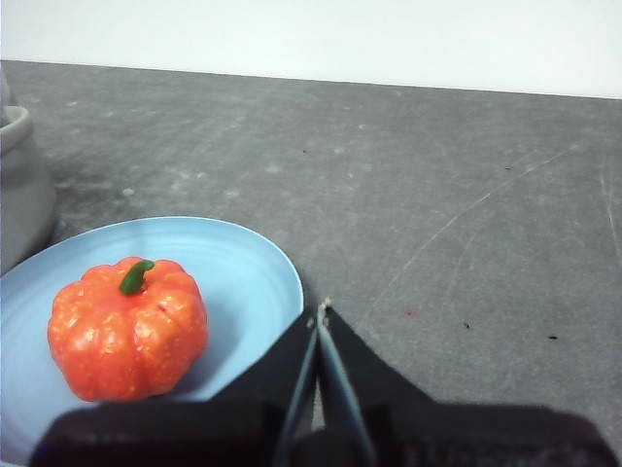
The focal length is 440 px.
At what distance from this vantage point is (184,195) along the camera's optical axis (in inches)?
16.66

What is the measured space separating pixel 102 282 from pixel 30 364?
0.256 feet

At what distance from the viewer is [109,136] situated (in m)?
0.54

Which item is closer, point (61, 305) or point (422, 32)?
point (61, 305)

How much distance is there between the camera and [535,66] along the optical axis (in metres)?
0.67

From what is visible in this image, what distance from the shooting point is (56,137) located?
535mm

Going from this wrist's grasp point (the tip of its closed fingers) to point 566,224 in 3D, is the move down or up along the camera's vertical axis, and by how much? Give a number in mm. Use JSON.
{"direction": "up", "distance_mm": 33}

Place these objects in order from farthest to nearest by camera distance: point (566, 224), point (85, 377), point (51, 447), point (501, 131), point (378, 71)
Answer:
1. point (378, 71)
2. point (501, 131)
3. point (566, 224)
4. point (85, 377)
5. point (51, 447)

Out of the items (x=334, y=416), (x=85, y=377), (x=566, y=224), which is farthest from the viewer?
(x=566, y=224)

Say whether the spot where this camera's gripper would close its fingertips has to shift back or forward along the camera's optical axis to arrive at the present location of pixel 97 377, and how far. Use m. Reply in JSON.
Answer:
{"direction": "forward", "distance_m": 0.070}

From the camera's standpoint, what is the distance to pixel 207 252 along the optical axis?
336 millimetres

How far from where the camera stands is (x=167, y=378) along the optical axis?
0.22 meters

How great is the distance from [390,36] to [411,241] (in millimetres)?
459

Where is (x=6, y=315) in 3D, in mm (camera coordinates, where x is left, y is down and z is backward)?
(196, 52, -276)

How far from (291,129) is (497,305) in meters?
0.35

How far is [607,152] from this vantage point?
1.655 feet

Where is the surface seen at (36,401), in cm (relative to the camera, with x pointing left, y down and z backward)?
(15.2, 9.1, -23.6)

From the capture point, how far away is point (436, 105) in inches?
25.23

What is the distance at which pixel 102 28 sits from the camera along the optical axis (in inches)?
30.69

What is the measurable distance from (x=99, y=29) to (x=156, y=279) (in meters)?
0.73

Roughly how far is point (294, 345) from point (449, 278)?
9.74 inches

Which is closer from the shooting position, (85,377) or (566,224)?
(85,377)

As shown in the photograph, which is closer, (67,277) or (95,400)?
(95,400)

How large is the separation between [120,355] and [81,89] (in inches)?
24.82

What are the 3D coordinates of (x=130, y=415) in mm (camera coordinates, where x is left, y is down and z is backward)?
(23, 23, -54)

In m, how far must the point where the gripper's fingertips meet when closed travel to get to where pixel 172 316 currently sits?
0.12

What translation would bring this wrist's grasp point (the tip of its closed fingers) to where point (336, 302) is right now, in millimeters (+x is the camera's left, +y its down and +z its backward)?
(-13, 23, -171)
